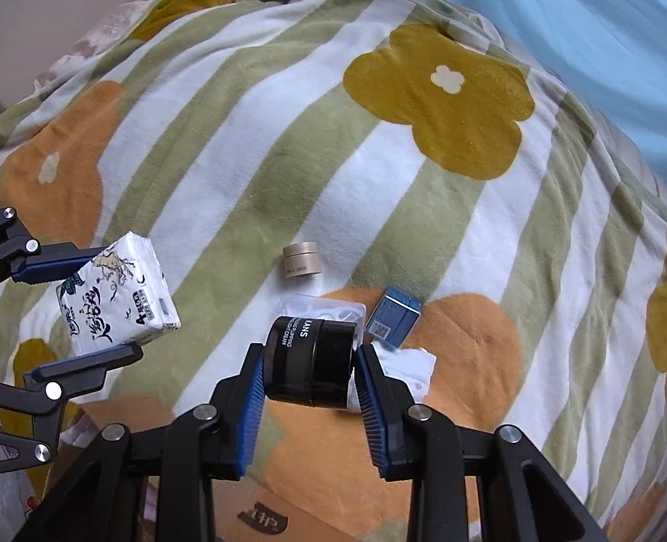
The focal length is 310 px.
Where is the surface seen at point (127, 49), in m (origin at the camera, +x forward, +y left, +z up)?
(0.280, 0.287, 0.318)

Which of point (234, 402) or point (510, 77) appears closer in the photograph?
point (234, 402)

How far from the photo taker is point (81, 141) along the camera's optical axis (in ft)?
0.872

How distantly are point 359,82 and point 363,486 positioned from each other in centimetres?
43.9

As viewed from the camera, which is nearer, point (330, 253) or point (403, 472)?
point (403, 472)

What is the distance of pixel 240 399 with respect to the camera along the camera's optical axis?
8.2 centimetres

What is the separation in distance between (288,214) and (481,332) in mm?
224

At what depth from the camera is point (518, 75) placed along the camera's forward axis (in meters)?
0.326

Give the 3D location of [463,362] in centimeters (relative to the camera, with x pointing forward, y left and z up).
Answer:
(26.9, -12.5, -8.7)

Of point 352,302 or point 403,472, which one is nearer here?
point 403,472

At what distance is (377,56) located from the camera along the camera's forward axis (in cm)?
33.4

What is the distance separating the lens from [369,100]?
1.051ft

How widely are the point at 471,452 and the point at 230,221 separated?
0.289 meters

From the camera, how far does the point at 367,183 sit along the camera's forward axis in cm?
30.0

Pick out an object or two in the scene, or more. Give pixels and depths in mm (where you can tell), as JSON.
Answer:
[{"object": "printed code label", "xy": [380, 329], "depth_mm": 264}, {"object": "clear flat plastic packet", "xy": [322, 310]}, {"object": "small beige cylindrical jar", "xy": [300, 261], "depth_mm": 278}]

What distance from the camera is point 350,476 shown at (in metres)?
0.241

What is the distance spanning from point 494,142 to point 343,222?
8.52 inches

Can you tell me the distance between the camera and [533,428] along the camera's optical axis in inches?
9.62
